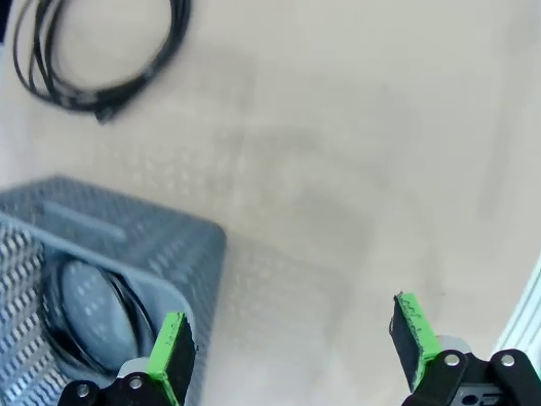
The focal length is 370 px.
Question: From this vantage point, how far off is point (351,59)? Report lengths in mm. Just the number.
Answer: 275

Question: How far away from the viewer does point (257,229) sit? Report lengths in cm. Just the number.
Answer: 32.5

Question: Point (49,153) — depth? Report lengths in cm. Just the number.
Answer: 32.9

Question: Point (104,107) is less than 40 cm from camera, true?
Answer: yes

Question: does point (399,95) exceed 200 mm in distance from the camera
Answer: yes

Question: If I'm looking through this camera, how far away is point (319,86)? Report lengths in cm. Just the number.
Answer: 28.4

